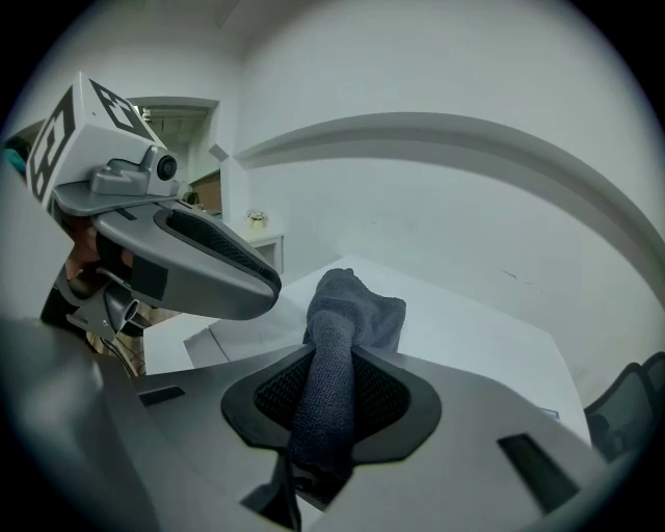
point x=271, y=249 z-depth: 140 cm.
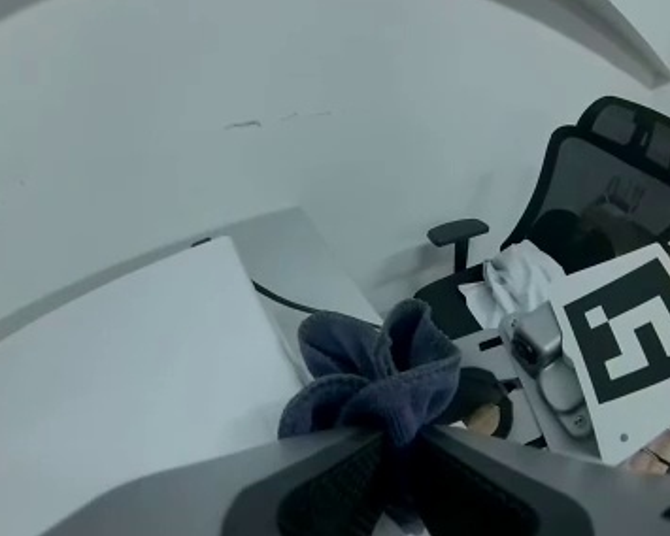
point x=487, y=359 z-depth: 15 cm.
